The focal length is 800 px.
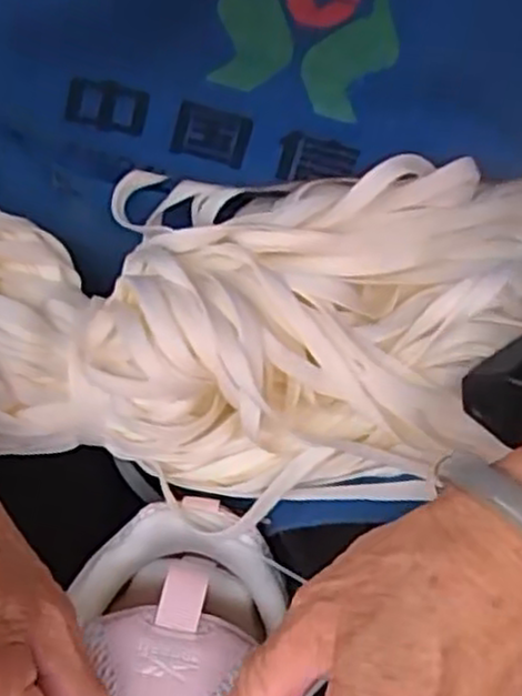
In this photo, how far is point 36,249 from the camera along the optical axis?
0.330 m

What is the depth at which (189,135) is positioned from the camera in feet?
1.055

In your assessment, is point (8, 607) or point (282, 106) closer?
point (8, 607)

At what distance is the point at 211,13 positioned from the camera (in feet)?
0.964

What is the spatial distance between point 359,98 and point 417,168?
3.6 cm

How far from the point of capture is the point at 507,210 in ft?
1.084

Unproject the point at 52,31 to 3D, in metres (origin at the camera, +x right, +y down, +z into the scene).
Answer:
(-0.072, -0.107, 0.291)

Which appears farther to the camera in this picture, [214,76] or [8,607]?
[214,76]

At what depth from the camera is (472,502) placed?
214 mm

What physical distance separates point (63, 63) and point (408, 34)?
0.122 meters

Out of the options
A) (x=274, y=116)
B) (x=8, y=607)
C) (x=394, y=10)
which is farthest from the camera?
(x=274, y=116)

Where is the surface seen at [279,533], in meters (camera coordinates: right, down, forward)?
(0.008, 0.078, 0.327)

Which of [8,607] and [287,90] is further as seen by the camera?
[287,90]

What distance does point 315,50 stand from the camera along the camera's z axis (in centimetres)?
30.7

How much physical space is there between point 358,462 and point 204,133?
0.140m

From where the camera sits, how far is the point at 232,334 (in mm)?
286

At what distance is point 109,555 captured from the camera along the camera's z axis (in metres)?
0.317

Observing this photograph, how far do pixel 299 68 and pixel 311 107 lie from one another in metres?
0.015

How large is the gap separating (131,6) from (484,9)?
0.117 m

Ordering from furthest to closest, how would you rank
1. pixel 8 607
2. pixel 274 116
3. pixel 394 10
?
pixel 274 116
pixel 394 10
pixel 8 607

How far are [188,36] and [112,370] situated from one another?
0.121 meters

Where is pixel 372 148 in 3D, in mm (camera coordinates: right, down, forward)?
(44, -77, 331)

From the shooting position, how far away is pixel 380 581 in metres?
0.212
